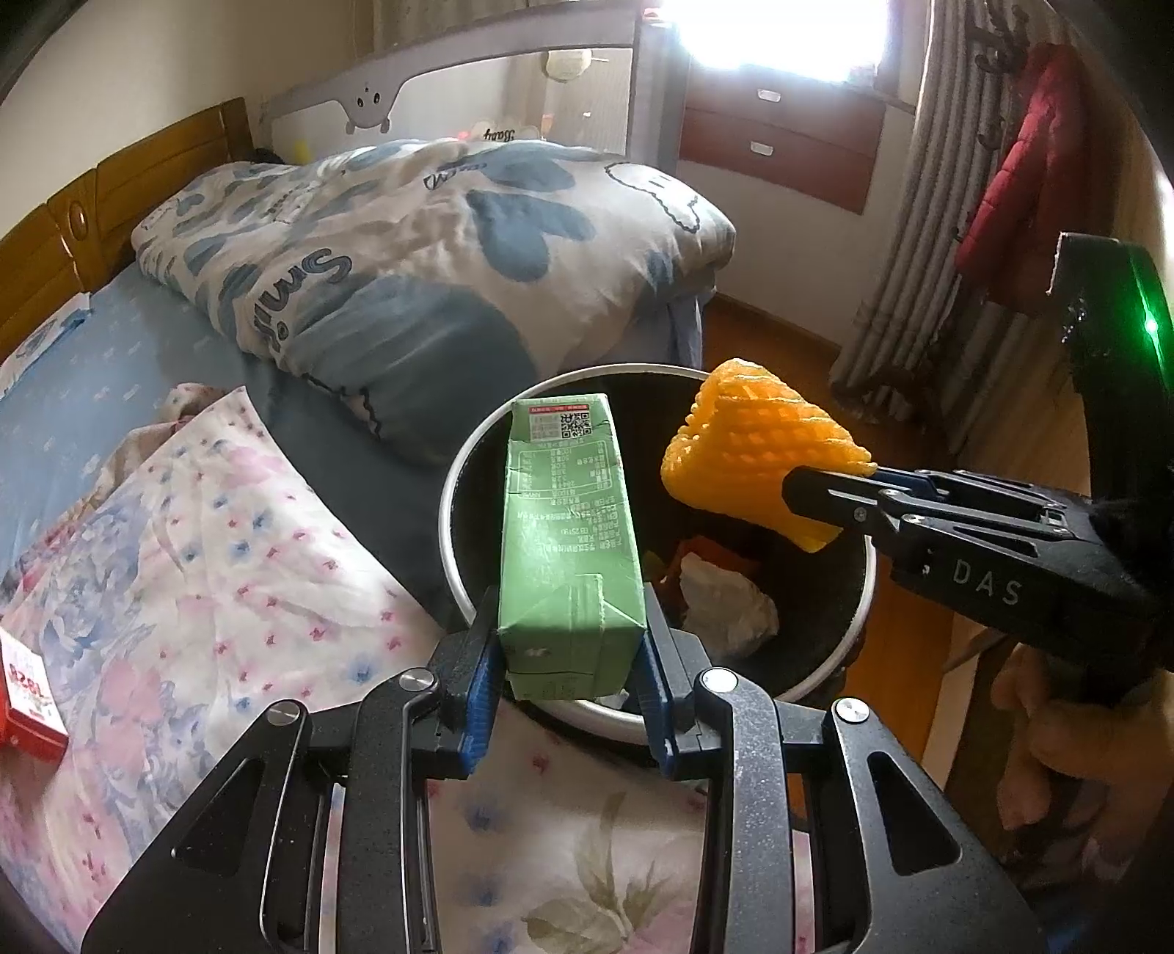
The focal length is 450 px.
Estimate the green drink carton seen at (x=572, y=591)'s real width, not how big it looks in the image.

32 millimeters.

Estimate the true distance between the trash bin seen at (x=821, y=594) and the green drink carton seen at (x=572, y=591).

163 millimeters.

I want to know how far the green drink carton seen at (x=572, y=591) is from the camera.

96 millimeters.

